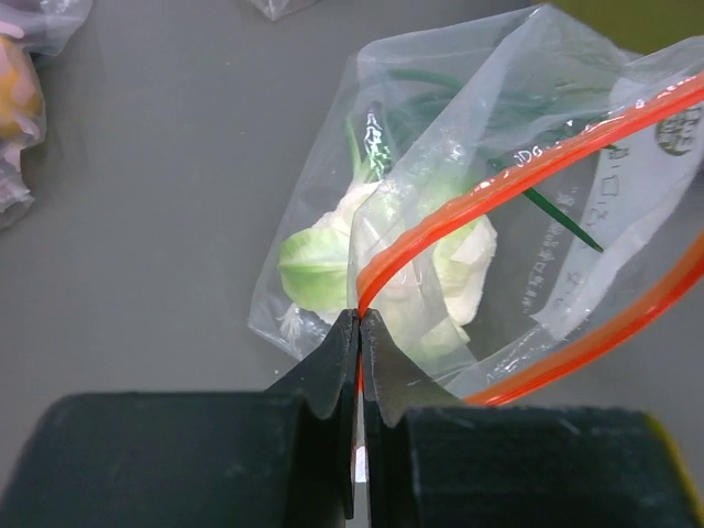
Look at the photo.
The camera sees the spot at (15, 175) at a depth of 329 mm.
Looking at the spot at (190, 73) and the spot at (250, 360), what sits nearer the lens is the spot at (250, 360).
The distance from the camera to the spot at (6, 190) is 325 mm.
The distance between the camera and the spot at (307, 142) comes out to 373 mm.
From the viewpoint of this photo, the spot at (130, 358) is 307 mm away.
From the lens, the spot at (613, 432) is about 32 mm away.
Measured point to point, the spot at (190, 73) and the spot at (613, 432) are 460 mm apart.
